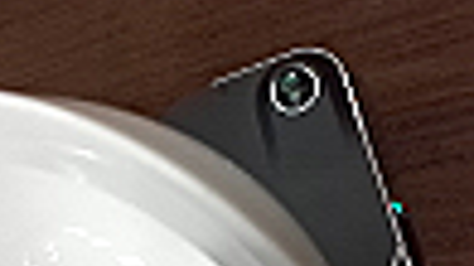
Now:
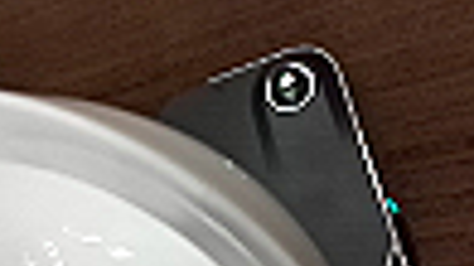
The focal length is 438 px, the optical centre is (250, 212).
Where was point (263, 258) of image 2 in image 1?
moved
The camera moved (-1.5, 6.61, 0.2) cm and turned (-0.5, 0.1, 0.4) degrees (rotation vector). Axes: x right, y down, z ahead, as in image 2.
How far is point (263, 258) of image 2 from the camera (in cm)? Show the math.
Match in image 1: it moved, so can't triangulate
Depth ≈ 11.0 cm
